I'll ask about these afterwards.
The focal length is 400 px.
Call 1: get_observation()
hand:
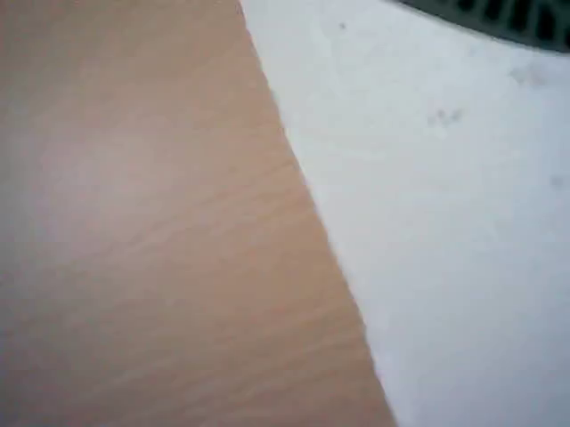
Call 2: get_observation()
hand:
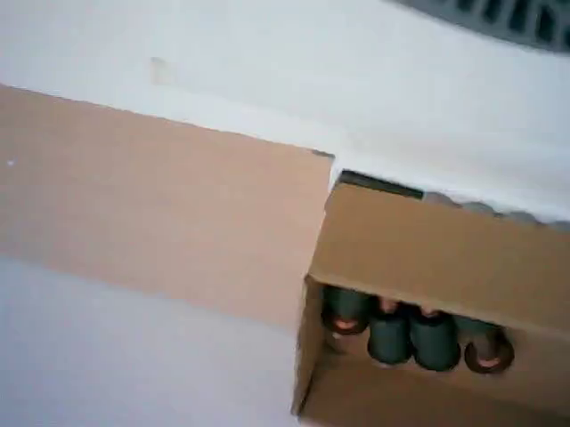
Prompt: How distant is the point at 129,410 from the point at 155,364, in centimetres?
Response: 2.3

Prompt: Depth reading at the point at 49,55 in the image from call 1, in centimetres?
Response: 23.9

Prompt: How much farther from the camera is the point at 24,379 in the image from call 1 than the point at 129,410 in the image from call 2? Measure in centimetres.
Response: 4.4

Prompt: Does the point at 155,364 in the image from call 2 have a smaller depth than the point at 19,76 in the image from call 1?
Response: Yes

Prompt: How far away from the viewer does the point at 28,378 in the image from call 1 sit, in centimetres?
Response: 23.4

